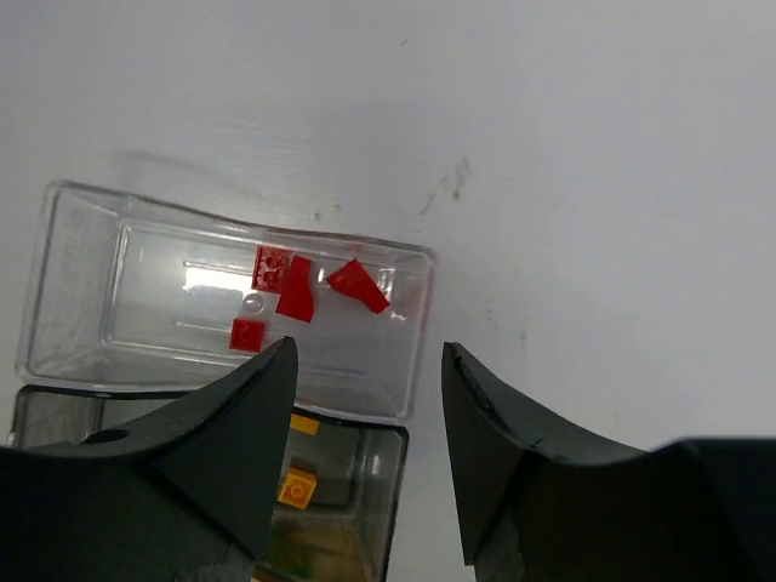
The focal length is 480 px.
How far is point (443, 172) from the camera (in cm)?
27.8
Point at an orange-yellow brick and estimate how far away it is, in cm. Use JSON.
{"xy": [297, 489], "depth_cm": 25.8}
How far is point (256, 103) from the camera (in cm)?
25.7
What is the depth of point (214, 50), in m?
0.25
